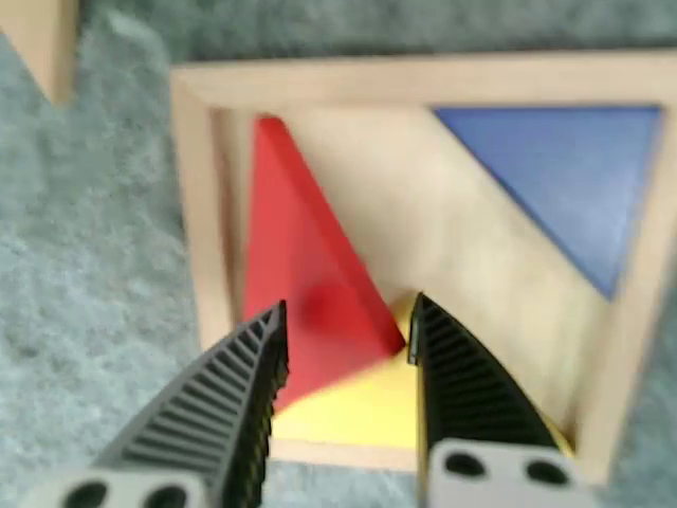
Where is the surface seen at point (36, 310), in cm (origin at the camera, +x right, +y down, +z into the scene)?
(-8.8, 1.8, 14.6)

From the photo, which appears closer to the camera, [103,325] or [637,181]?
[637,181]

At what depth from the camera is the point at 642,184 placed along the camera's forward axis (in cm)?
10.9

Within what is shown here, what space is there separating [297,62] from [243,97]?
1.4 centimetres

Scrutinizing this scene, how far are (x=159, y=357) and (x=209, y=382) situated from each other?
6.3 centimetres

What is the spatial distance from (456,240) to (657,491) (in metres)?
0.11

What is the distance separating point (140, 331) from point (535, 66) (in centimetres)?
12.6

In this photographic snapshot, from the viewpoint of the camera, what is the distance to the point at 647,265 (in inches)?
4.65

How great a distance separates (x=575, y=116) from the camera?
10.4 cm

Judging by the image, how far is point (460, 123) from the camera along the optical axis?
10.7cm

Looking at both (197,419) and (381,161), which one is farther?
(381,161)

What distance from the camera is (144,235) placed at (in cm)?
13.0

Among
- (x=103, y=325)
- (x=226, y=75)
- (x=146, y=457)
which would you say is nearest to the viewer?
(x=146, y=457)

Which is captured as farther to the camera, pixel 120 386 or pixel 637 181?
pixel 120 386

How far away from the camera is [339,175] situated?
11.8 cm

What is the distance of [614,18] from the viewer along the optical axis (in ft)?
0.33

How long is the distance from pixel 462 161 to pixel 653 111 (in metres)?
0.04

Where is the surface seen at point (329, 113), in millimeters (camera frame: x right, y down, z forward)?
(0, -32, 111)

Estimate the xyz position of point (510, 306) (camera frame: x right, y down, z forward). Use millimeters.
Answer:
(49, 15, 130)

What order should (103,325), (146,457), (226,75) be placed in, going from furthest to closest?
(103,325) > (226,75) > (146,457)

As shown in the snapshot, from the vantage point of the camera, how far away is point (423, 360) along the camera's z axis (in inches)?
3.86

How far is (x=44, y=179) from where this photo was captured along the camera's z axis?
0.410ft

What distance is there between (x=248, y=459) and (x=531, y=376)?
91mm
